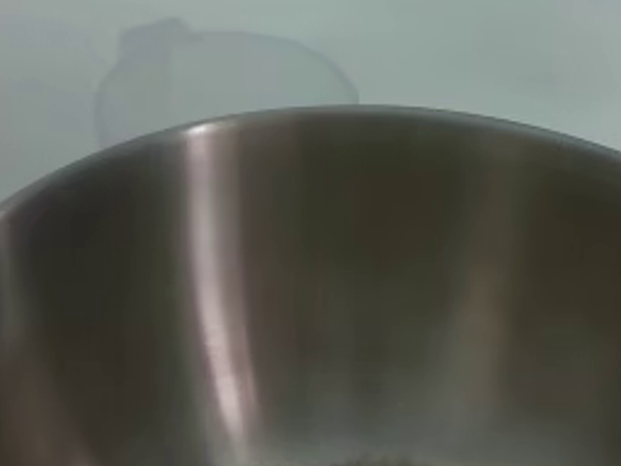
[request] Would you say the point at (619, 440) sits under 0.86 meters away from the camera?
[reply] yes
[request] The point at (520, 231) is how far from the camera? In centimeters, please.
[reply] 37.2 centimeters
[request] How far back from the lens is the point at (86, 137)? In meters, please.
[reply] 0.501 meters
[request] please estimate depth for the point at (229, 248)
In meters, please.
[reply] 0.370 meters
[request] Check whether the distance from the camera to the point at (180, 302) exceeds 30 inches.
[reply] no
